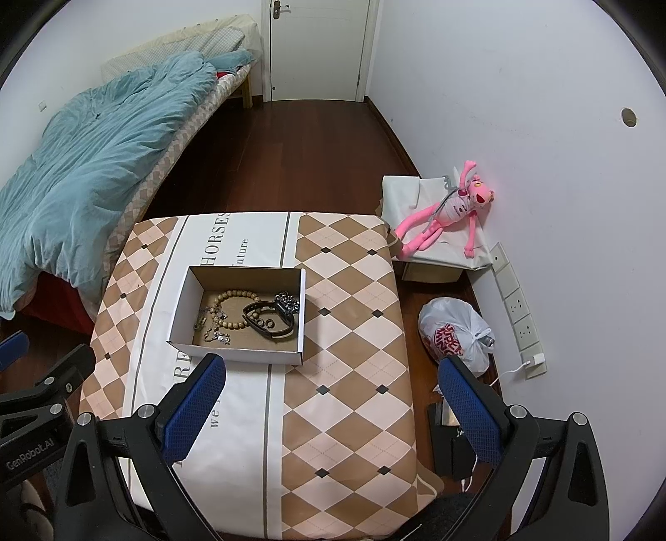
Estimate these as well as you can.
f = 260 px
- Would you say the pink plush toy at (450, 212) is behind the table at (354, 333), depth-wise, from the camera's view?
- Yes.
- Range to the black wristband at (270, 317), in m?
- 0.380 meters.
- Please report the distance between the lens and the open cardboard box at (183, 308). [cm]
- 32.1 centimeters.
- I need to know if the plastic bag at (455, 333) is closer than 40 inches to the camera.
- Yes.
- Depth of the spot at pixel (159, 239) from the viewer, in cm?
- 44.3 centimeters.
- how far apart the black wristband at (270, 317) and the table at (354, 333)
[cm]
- 12.8 centimeters.
